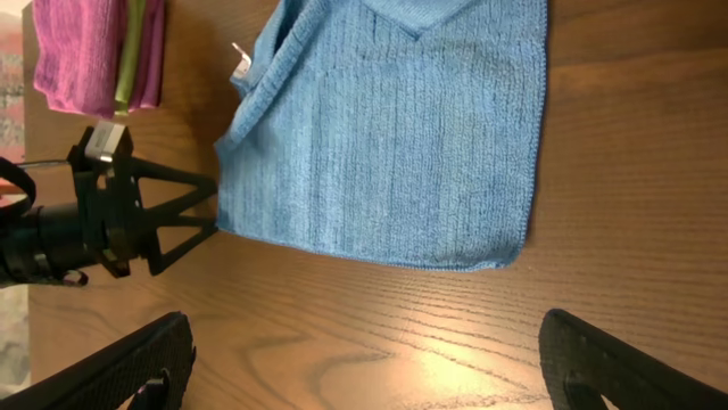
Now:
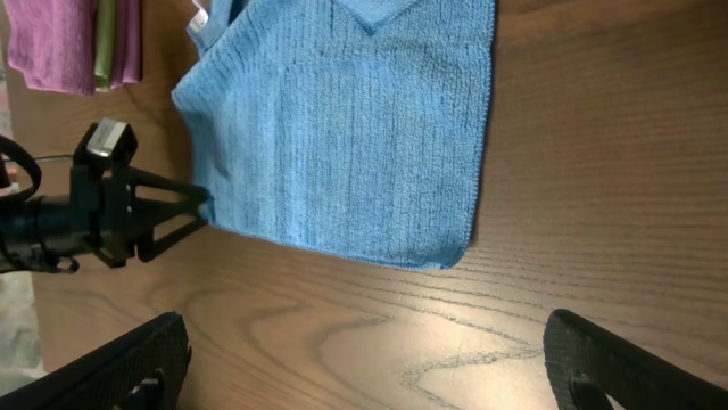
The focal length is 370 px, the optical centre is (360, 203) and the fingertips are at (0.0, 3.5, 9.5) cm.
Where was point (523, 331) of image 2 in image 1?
[523, 376]
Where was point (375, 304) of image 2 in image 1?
[377, 340]
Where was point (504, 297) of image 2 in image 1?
[505, 340]
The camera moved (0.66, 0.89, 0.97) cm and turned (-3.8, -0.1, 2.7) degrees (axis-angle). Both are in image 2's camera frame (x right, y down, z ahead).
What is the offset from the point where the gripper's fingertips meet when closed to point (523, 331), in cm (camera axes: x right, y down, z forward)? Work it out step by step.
Match in image 1: (523, 376)
Lens distortion: small
With the camera's turn undone = (523, 376) rotated by (3.8, 0.1, -2.7) degrees = (526, 340)
Parallax in y = 340 - 331 = 9 px, too small to triangulate
Estimated depth ≈ 22.7 cm
Right of the camera ≈ 10.1 cm
Down from the camera ≈ 8.0 cm
Offset = (right, down, depth) - fingertips = (10.1, 8.0, 22.7) - (0.0, 3.5, 9.5) = (10.1, 4.5, 13.2) cm
Would closing now pinch that exact spot? no
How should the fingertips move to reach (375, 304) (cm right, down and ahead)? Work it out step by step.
Match in image 1: (377, 340)
Lens distortion: small
With the camera's turn undone = (377, 340) rotated by (3.8, 0.1, -2.7) degrees = (383, 312)
Parallax in x = 383 - 375 = 8 px, too small to triangulate
Estimated depth ≈ 28.8 cm
Right of the camera = (x - centre x) * depth / focal length = (375 - 360) * 28.8 / 370 = 1.2 cm
Down from the camera = (y - centre y) * depth / focal length = (304 - 203) * 28.8 / 370 = 7.9 cm
Offset = (right, down, depth) - fingertips = (1.2, 7.9, 28.8) - (0.0, 3.5, 9.5) = (1.2, 4.4, 19.3) cm
Would closing now pinch that exact spot? no
